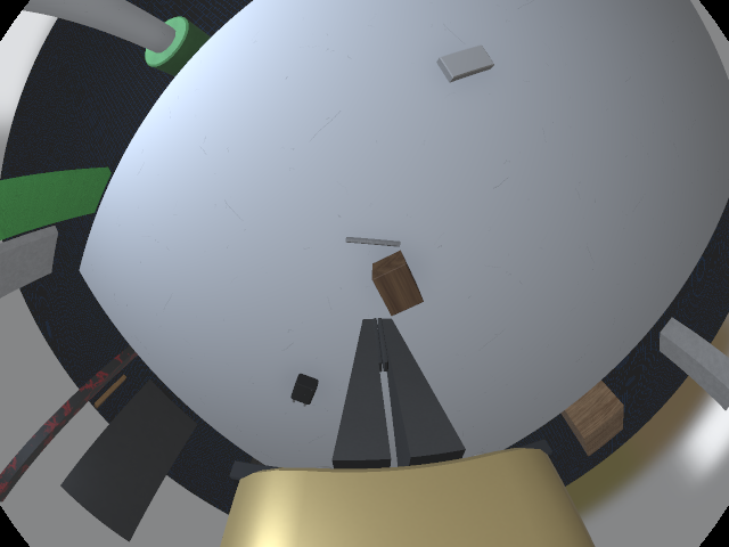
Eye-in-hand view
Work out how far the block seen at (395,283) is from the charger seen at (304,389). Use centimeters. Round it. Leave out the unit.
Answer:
22
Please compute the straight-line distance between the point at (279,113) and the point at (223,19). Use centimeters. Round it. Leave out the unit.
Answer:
147
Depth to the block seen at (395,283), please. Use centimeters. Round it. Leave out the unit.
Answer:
27
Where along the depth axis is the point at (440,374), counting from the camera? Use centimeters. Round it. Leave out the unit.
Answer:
38
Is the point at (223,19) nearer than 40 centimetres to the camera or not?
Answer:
No
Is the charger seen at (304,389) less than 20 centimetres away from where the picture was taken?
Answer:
No
